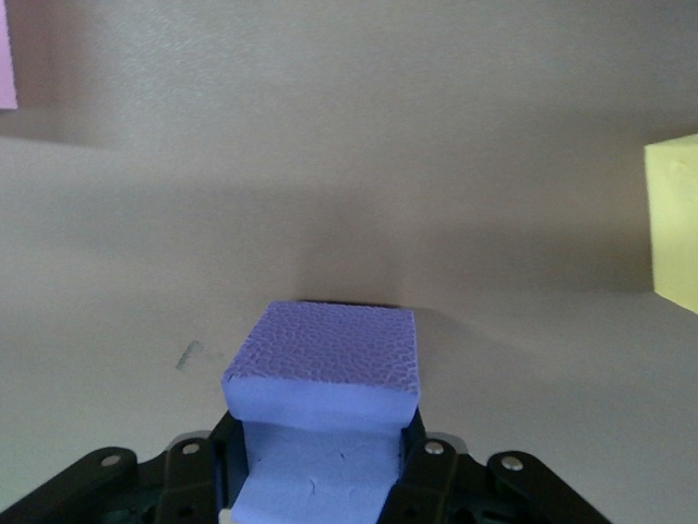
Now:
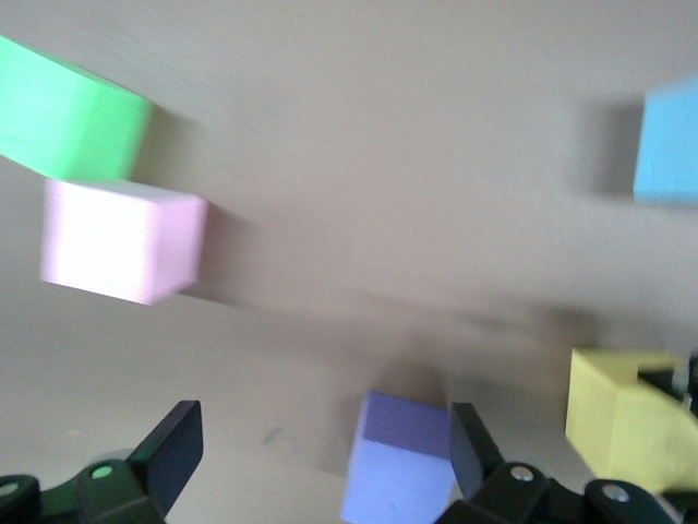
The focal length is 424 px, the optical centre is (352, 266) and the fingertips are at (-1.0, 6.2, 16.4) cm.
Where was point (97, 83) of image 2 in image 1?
out of view
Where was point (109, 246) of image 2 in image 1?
out of view
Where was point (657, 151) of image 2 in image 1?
out of view
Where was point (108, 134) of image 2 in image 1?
out of view
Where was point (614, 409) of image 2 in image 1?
out of view
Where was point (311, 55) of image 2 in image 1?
out of view
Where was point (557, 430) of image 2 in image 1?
[639, 296]
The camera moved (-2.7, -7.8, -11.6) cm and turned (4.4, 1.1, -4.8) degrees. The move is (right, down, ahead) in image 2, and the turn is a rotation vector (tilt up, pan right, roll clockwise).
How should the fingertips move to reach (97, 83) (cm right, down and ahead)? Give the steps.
Match in image 1: out of view, so can't triangulate
Depth by eye ≈ 23.5 cm
Right of the camera ≈ -14.3 cm
Down from the camera ≈ -10.3 cm
From the fingertips = (right, down, depth) - fingertips = (-14.3, -10.3, 23.5) - (-1.0, 6.2, 16.4) = (-13.3, -16.5, 7.1) cm
Between the fingers? no
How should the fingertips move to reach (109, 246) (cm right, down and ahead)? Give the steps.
Match in image 1: out of view, so can't triangulate
Depth by eye ≈ 23.3 cm
Right of the camera = (x - centre x) · depth / focal length = (109 - 352) · 23.3 / 424 = -13.4 cm
Down from the camera = (y - centre y) · depth / focal length = (246 - 266) · 23.3 / 424 = -1.1 cm
From the fingertips = (right, down, depth) - fingertips = (-13.4, -1.1, 23.3) - (-1.0, 6.2, 16.4) = (-12.4, -7.3, 6.9) cm
Between the fingers? no
